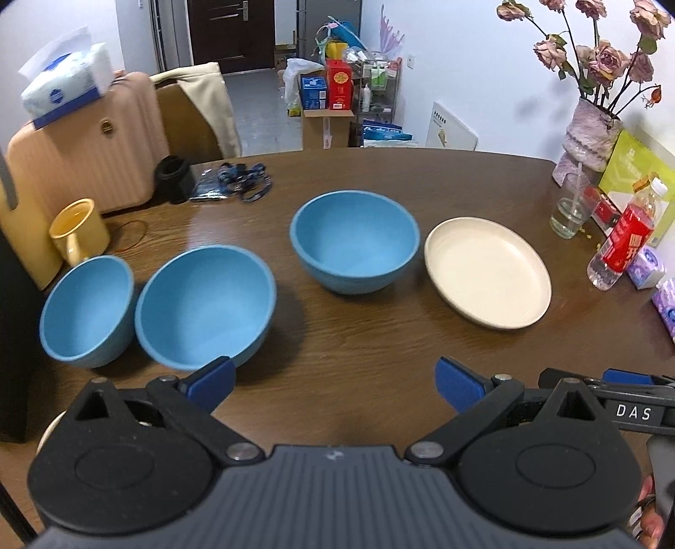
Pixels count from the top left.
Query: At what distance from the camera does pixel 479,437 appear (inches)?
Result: 2.6 in
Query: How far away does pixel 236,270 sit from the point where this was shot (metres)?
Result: 0.348 m
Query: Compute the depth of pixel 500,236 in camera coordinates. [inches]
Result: 17.8 in
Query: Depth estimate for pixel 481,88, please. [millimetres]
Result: 1003 mm
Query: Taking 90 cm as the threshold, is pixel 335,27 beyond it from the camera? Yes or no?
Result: Yes
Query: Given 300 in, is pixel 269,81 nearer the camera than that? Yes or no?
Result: Yes
